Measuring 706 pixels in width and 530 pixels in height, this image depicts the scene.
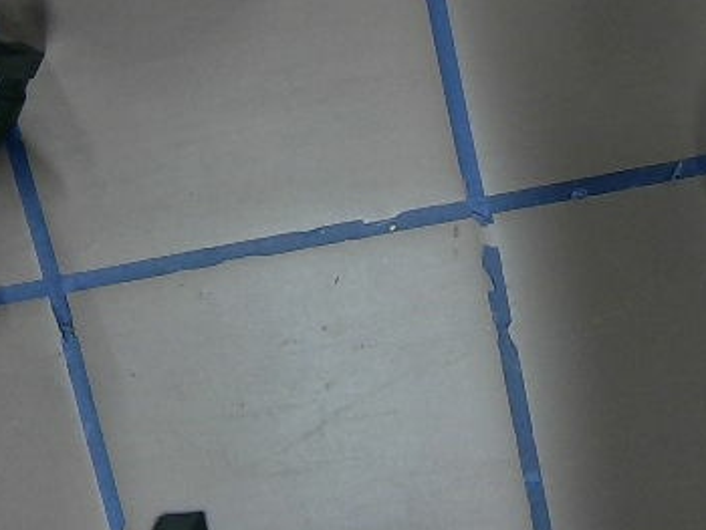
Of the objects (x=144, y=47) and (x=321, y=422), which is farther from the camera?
(x=321, y=422)

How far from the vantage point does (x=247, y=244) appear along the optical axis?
1.694 feet

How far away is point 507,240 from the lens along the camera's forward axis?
49.7 cm

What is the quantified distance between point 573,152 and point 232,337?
0.213 meters

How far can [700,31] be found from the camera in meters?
0.459

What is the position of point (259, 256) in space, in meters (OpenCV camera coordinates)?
(-0.051, -0.005, 0.517)

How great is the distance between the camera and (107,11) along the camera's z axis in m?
0.496

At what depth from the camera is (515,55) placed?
0.474 metres

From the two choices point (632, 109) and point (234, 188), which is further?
point (234, 188)

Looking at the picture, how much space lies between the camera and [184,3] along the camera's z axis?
48.9 centimetres

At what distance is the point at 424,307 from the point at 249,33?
0.174 m

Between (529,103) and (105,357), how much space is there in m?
0.275

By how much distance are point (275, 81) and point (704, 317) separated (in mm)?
262

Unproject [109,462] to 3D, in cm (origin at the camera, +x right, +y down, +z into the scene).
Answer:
(-13.9, 11.3, 55.7)

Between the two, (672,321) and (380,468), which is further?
(380,468)

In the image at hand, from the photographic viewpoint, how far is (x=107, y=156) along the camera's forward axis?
0.515m

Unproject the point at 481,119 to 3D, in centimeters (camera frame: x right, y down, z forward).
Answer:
(6.7, -7.6, 48.4)

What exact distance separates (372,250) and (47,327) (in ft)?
0.622

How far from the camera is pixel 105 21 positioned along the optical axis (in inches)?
19.58

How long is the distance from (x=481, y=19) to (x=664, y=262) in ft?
0.530

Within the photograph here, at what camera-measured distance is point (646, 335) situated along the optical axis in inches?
19.68
